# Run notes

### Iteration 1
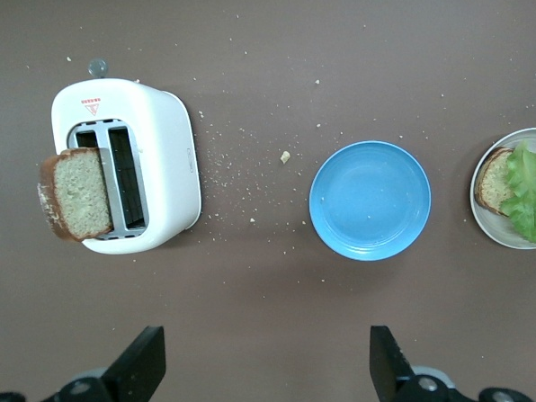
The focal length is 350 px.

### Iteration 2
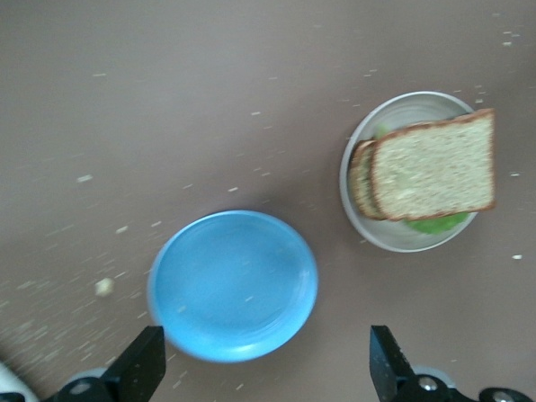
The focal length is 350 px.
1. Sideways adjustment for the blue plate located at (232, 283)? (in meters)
About 0.063 meters to the left, I think.
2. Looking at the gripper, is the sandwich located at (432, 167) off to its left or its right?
right
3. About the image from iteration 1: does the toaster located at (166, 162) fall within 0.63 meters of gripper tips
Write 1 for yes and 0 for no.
1
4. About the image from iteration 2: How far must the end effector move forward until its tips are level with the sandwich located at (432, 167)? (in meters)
It's 0.224 meters.
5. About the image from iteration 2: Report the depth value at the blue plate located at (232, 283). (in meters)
0.433 meters.
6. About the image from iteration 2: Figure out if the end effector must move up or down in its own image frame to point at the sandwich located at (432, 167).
It's up.
